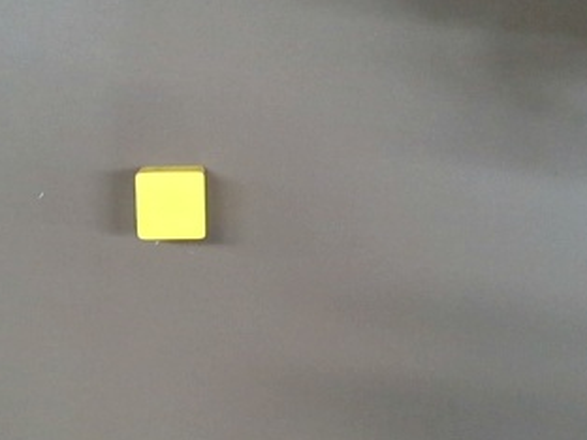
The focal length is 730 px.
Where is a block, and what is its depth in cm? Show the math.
Pixel: (174, 202)
Opposite edges: (171, 166), (171, 241)
Size in pixels = 241 − 166 = 75 px
Real size ≈ 5.4 cm
Depth = focal length × real size ÷ size in pixels = 730 × 5.4 ÷ 75 = 52.6 cm
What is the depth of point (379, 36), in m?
0.55
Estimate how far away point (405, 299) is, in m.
0.59
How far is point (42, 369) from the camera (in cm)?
60.3
